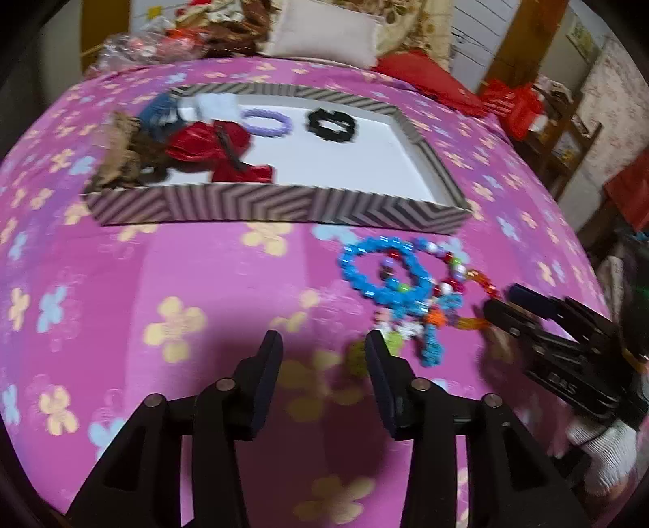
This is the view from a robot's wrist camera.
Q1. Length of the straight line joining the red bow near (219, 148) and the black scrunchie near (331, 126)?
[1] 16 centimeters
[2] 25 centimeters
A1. 1

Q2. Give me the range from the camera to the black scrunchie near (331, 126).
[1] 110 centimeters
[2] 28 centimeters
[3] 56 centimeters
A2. 2

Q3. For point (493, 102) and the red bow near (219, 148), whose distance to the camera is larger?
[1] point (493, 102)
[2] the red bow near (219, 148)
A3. 1

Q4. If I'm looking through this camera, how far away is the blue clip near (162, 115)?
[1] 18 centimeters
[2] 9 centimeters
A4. 1

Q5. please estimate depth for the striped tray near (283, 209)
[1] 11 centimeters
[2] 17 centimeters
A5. 2

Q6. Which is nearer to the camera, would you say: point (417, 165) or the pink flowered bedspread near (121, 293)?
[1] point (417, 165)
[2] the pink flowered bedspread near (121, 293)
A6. 2

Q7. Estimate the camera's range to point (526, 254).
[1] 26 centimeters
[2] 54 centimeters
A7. 1

